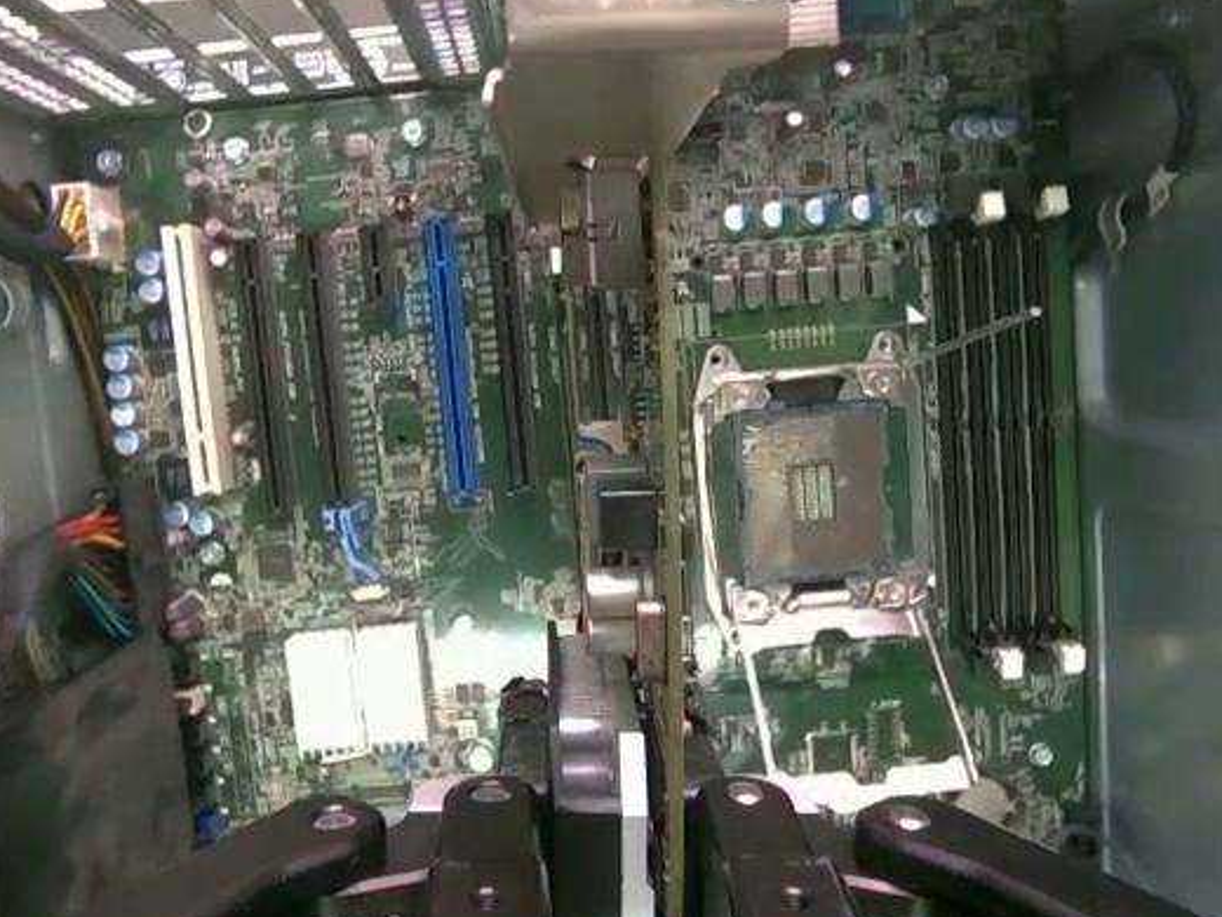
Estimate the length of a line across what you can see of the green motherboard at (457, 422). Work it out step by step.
True size ≈ 31.2 cm
Edges: (127, 436), (1069, 397)
Size in the image = √((1069 - 127)² + (436 - 397)²) = 943 px
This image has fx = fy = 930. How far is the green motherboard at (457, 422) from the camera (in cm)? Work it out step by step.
Depth = focal length · true size / size in the image = 930 · 31.2 / 943 = 30.8 cm
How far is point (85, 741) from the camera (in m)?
0.241
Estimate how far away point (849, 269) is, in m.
0.298
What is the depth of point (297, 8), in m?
0.227
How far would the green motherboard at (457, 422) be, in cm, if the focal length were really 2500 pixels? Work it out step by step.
Depth = focal length · true size / size in the image = 2500 · 31.2 / 943 = 82.7 cm
